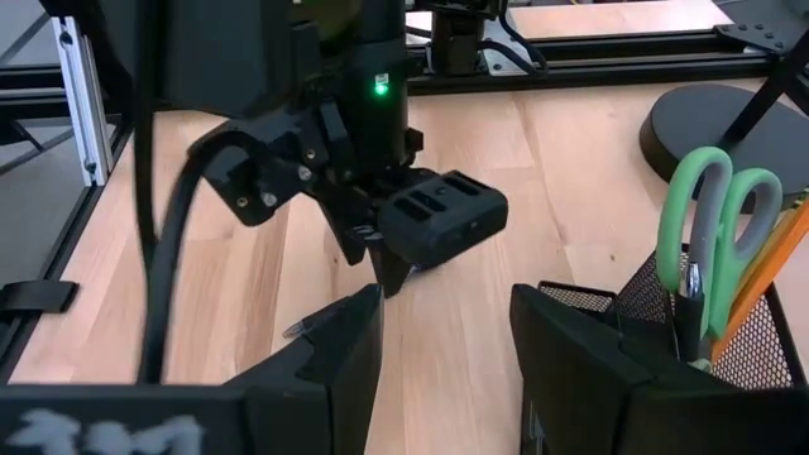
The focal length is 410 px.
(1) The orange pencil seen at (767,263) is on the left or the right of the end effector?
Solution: right
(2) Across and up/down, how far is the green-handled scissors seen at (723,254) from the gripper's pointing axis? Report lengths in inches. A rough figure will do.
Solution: right: 6 in, then down: 1 in
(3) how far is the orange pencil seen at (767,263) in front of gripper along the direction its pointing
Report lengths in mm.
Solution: 89 mm
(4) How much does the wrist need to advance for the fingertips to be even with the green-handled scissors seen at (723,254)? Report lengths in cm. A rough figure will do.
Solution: 9 cm
